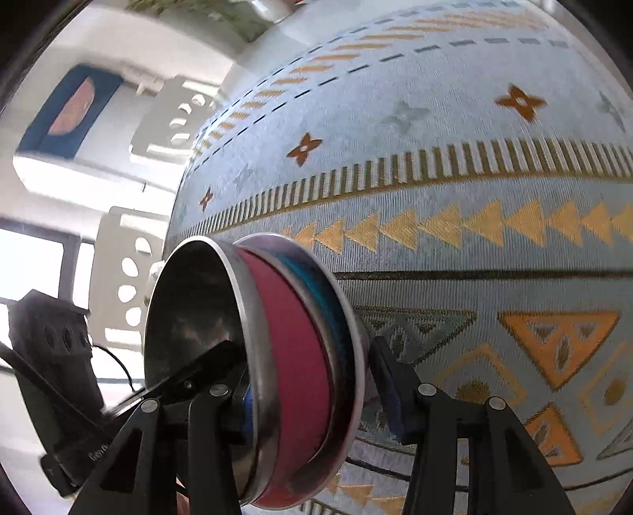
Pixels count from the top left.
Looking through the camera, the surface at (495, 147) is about 10.4 cm away.
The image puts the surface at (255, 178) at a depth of 24.9 cm.
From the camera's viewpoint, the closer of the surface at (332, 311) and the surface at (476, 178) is the surface at (332, 311).
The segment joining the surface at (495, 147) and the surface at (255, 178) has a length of 23.3 cm.
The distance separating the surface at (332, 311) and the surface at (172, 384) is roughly 8.6 cm.
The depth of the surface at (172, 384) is 9.6 cm.
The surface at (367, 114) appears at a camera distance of 16.8 cm.
